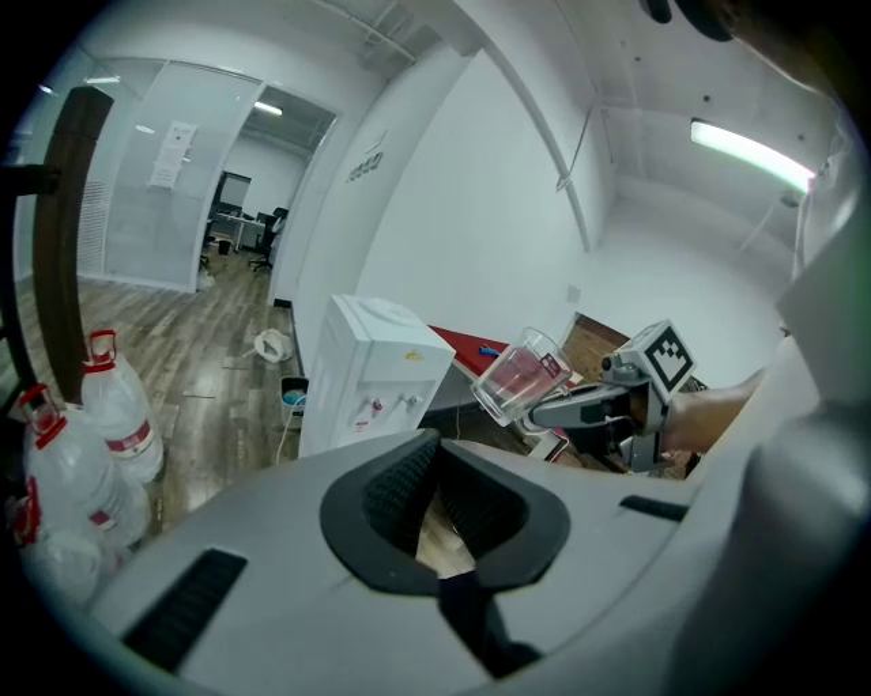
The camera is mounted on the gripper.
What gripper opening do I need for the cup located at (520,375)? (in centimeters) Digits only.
6.9

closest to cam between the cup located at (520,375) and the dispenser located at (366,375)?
cup

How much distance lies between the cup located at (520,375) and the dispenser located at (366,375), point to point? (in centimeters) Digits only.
31.4

